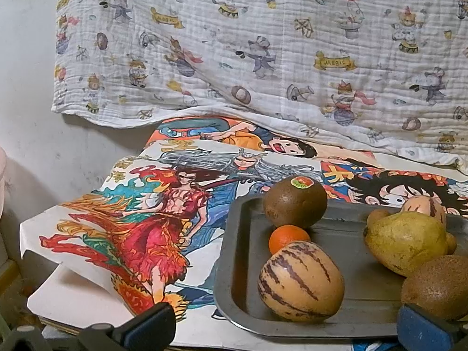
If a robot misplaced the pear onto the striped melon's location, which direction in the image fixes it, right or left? right
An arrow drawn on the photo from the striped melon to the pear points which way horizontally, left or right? right
